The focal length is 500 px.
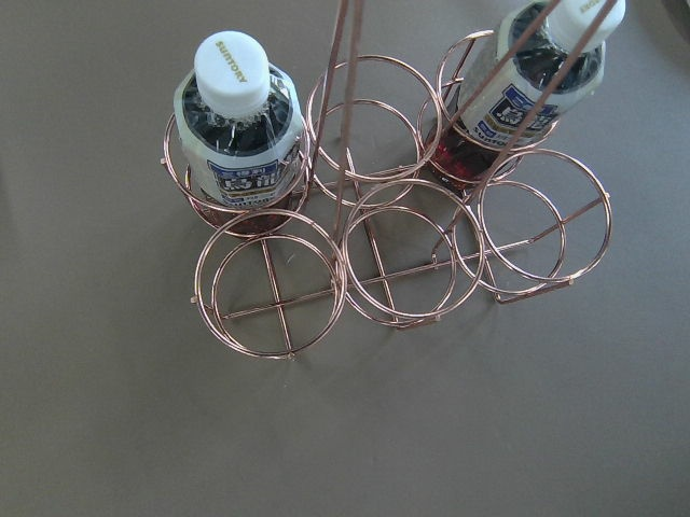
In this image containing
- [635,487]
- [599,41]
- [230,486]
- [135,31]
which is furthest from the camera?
[135,31]

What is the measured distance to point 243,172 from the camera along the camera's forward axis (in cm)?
24.5

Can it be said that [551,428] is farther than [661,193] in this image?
No

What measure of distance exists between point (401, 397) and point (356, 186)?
0.579ft

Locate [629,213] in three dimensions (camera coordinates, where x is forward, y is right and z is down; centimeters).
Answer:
(44.6, 25.2, -4.2)

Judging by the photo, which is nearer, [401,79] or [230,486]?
[230,486]

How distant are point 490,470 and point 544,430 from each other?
5.5 cm

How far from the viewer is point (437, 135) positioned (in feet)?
1.045

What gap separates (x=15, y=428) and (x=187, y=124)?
0.919 feet

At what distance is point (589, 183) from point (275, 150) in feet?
1.071

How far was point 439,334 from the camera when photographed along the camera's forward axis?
0.407 meters

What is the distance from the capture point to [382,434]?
386 mm

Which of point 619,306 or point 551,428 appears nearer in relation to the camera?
point 551,428

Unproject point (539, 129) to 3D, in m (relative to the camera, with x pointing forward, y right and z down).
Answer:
(0.296, 0.115, -0.078)

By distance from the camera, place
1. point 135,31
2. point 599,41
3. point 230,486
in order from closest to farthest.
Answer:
point 599,41
point 230,486
point 135,31

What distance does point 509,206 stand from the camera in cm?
43.7

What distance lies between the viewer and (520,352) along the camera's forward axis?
16.15 inches

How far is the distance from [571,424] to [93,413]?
0.369m

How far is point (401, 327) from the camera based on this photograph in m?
0.398

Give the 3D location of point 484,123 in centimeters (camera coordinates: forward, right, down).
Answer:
(30.8, 8.5, -8.5)

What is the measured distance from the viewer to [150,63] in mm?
431

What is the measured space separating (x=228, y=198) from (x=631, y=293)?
34.9 centimetres

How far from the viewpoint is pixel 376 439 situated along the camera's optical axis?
0.385m
